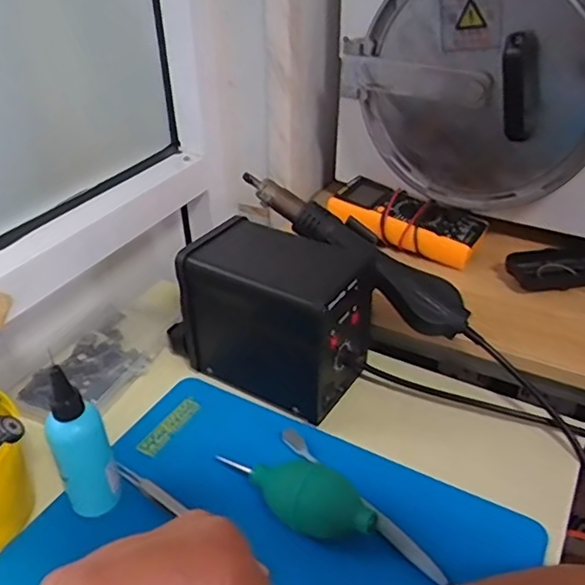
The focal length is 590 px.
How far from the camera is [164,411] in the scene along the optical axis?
0.549 meters

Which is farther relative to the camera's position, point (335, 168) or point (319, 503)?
point (335, 168)

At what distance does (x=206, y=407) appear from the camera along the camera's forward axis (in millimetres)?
551

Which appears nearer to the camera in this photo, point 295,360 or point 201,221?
point 295,360

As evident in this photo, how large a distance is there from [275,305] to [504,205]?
337mm

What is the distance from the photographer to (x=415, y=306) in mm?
534

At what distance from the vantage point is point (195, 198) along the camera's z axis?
761 millimetres

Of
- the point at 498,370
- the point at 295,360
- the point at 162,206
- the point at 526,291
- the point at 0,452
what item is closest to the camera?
the point at 0,452

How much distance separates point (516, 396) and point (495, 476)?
0.081 m

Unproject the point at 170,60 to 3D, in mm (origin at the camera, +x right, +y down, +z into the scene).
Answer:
(-139, -265, 669)

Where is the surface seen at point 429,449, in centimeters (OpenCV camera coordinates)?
(13.3, 15.4, 57.1)

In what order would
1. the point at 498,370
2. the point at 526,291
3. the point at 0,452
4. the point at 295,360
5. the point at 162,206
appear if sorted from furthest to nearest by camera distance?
the point at 162,206, the point at 526,291, the point at 498,370, the point at 295,360, the point at 0,452

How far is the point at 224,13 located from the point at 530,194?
0.388 meters

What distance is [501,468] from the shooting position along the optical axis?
1.800 feet

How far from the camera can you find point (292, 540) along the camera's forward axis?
1.420 feet

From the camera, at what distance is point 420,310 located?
1.745ft

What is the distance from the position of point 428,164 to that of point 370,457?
35.6cm

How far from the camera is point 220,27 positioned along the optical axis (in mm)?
639

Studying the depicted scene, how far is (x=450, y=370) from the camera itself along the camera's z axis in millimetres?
602

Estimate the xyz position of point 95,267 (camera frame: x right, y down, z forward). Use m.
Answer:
(-0.226, -0.029, 0.671)

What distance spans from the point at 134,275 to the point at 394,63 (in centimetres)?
39.5

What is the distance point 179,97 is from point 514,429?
51.5 cm

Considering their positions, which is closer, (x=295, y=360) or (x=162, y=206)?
(x=295, y=360)
